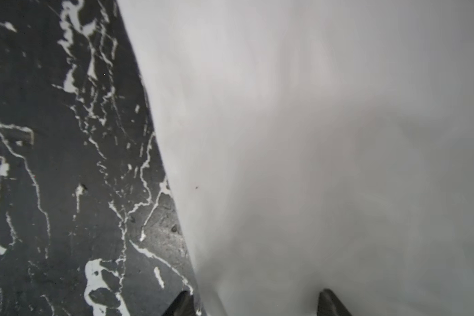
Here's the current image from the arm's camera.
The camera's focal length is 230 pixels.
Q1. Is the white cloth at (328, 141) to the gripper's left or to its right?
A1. Confirmed: right.

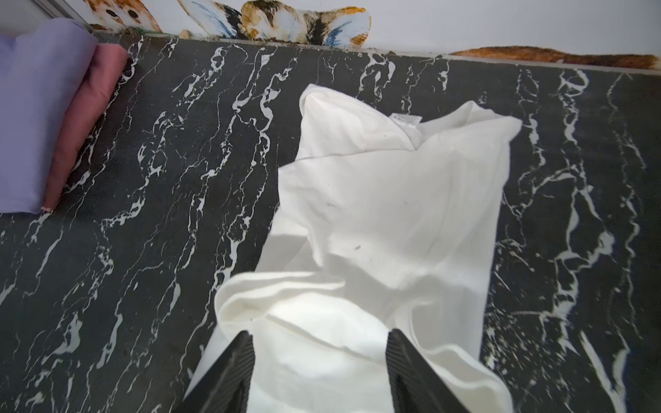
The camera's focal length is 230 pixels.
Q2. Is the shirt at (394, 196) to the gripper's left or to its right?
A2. Confirmed: right.

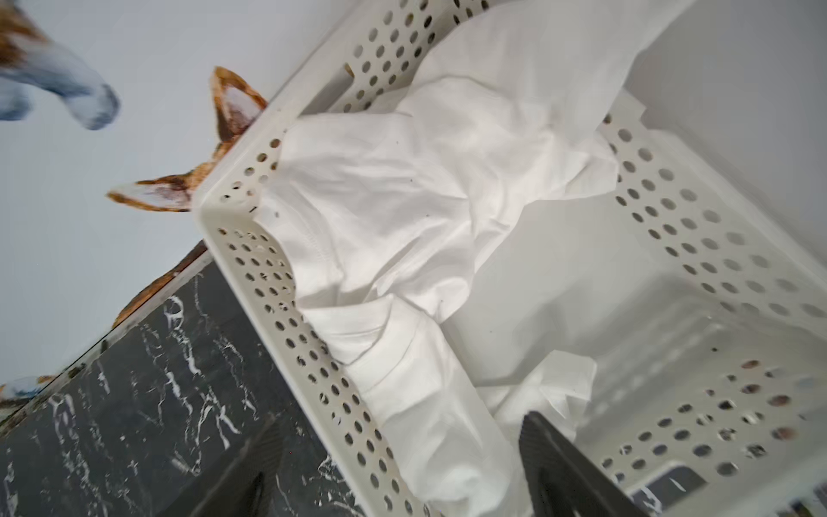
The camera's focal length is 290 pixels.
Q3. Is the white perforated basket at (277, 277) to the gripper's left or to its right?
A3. Confirmed: left.

